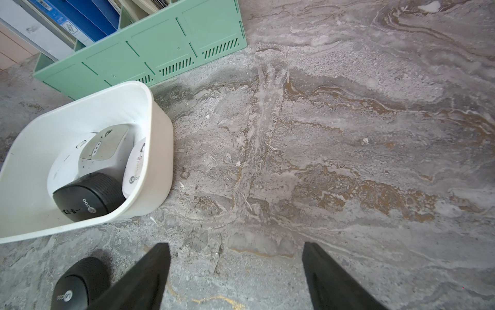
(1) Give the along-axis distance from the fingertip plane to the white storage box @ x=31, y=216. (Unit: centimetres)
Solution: 11.5 cm.
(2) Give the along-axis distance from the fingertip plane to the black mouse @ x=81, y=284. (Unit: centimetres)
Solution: 4.8 cm.
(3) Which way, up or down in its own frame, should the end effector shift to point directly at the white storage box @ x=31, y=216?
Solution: Down.
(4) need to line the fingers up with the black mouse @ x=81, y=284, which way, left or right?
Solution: Left.
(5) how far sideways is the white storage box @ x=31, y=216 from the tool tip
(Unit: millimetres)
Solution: Left: 292 mm.
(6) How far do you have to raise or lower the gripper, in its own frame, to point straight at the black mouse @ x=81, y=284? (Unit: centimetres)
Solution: Down: 12.3 cm.
